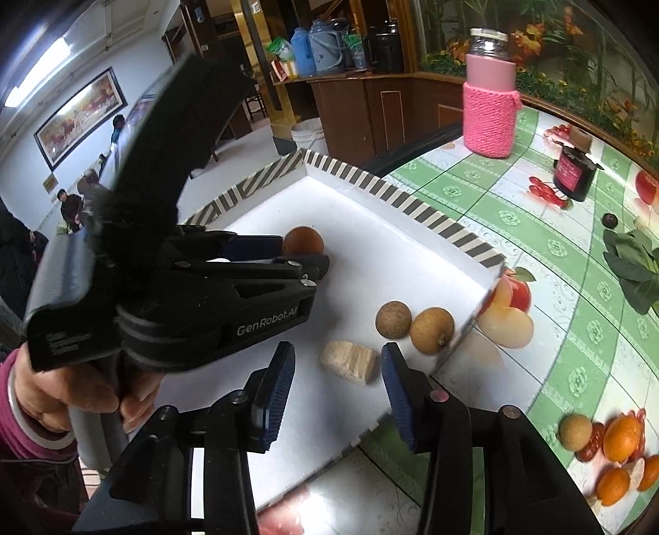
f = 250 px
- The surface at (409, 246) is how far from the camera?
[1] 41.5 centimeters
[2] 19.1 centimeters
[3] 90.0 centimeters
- [2] 19.1 centimeters
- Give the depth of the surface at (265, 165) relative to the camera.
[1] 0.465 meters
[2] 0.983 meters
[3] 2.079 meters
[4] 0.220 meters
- [3] 2.079 meters
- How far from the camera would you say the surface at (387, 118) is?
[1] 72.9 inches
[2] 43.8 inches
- [2] 43.8 inches
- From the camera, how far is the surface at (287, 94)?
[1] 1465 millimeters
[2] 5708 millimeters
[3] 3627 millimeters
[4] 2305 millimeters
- [1] 1465 millimeters
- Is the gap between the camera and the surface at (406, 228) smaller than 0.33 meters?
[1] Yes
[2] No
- [1] Yes
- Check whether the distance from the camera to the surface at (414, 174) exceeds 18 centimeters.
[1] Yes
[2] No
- [1] Yes
